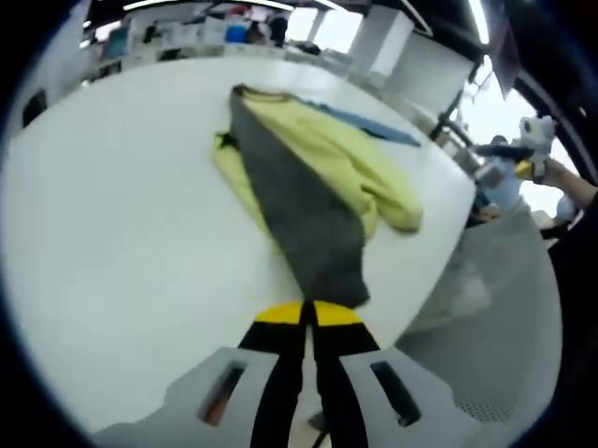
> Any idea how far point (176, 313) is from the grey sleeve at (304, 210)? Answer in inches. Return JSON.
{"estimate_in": 5.8}
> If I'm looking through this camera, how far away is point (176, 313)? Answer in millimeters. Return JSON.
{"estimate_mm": 113}
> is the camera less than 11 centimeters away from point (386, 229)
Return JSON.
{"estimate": false}
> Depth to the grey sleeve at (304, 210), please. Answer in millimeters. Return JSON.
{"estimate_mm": 194}
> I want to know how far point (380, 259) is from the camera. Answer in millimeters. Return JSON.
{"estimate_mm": 207}
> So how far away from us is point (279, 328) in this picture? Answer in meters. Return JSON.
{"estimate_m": 0.083}
